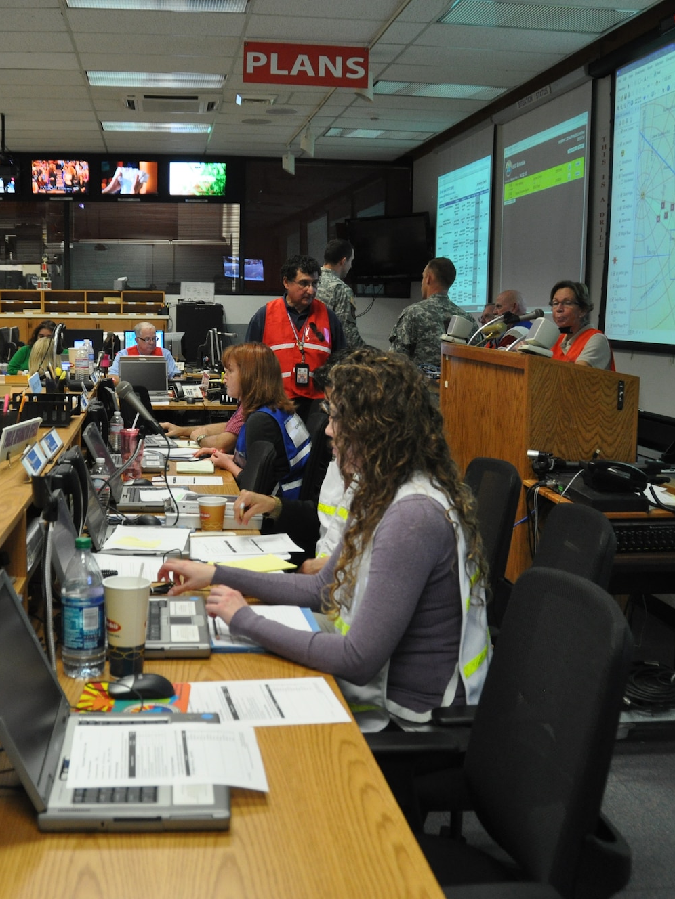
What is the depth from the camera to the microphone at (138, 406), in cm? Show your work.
Edge pixels: (119, 382), (161, 434)
Physical size parallel to the image plane ≈ 27.2 cm
Size in the image = sqrt((161 - 119)^2 + (434 - 382)^2) = 67 px
Focal length ≈ 930 px
Depth = focal length * physical size / size in the image = 930 * 27.2 / 67 = 377.6 cm
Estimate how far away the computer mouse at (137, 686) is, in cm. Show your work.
Edge pixels: (108, 686), (172, 685)
Physical size parallel to the image plane ≈ 11.5 cm
Size in the image = sqrt((172 - 108)^2 + (686 - 685)^2) = 64 px
Depth = focal length * physical size / size in the image = 930 * 11.5 / 64 = 167.1 cm
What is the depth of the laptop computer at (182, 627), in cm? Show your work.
Edge pixels: (146, 629), (210, 630)
Physical size parallel to the image plane ≈ 13.5 cm
Size in the image = sqrt((210 - 146)^2 + (630 - 629)^2) = 64 px
Depth = focal length * physical size / size in the image = 930 * 13.5 / 64 = 196.2 cm
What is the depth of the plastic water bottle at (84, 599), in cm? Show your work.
Edge pixels: (82, 535), (85, 679)
Physical size parallel to the image plane ≈ 27.7 cm
Size in the image = sqrt((85 - 82)^2 + (679 - 535)^2) = 144 px
Depth = focal length * physical size / size in the image = 930 * 27.7 / 144 = 178.9 cm
